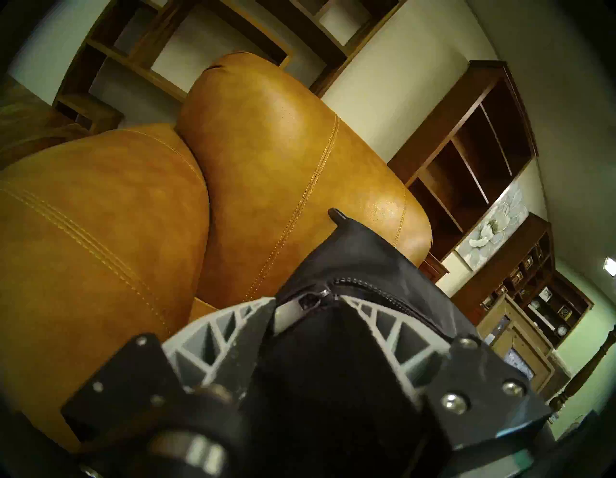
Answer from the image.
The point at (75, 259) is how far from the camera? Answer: 12 centimetres
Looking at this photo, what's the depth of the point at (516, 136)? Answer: 162 centimetres
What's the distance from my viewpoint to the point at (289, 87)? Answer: 46 centimetres
